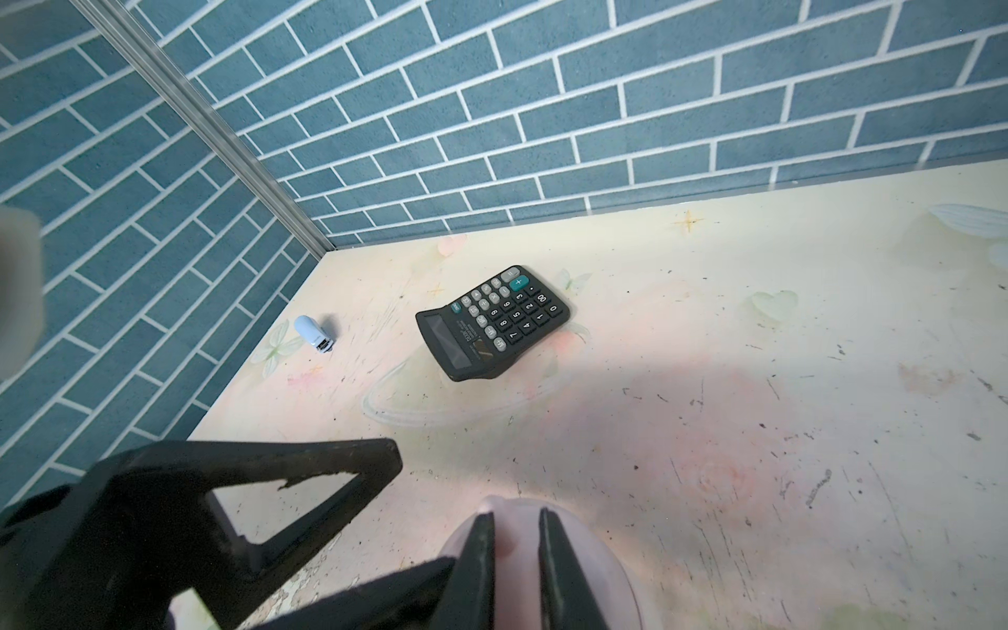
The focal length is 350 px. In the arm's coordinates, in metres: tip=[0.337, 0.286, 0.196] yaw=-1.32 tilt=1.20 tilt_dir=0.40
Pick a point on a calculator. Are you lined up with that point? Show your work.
Calculator: pixel (478, 333)
Where the gripper would land if lowered vertically: (511, 529)
Gap right in the image ≈ -0.101 m
Gap up in the image ≈ 0.218 m
Image right, in the arm's axes = (cos(yaw), sin(yaw)) = (cos(-1.32), sin(-1.32)) = (0.248, -0.969)
Image up, in the arm's axes = (-sin(yaw), cos(yaw)) = (0.969, 0.248)
Move = gap right · image right + gap up · image up = -0.101 · (0.248, -0.969) + 0.218 · (0.969, 0.248) = (0.186, 0.152) m
Goal = tip + move = (0.337, 0.286) + (0.186, 0.152) = (0.523, 0.438) m
Distance to move = √(0.186² + 0.152²) = 0.240 m
Lined up (within 0.02 m)? 0.240 ≥ 0.02, so no
